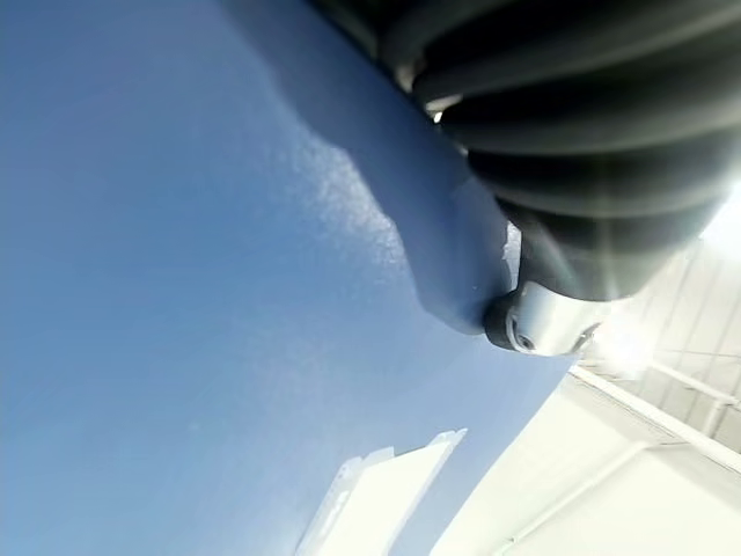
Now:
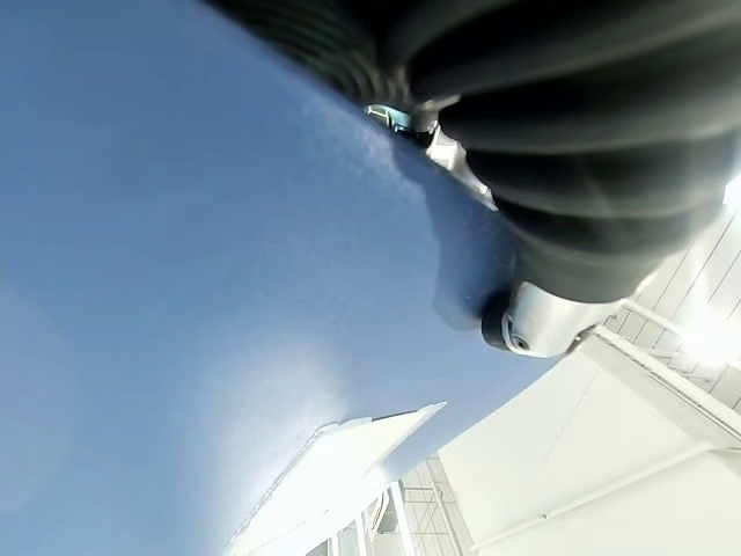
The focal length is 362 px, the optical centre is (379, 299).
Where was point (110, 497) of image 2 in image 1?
out of view
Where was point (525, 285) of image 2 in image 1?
on the gripper
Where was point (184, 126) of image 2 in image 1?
out of view
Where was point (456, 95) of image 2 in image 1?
on the gripper
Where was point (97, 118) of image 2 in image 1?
out of view
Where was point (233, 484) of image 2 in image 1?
out of view
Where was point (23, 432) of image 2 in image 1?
out of view
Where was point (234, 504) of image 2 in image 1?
out of view
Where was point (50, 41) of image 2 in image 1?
out of view
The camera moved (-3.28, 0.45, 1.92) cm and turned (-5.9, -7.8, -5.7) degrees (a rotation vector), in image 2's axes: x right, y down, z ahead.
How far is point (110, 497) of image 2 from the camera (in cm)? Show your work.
Match in image 1: out of view, so can't triangulate
Estimated depth ≈ 9.2 cm
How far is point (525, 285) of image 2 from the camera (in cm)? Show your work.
Match in image 1: it moves with the camera, so can't triangulate
Estimated depth ≈ 9.7 cm
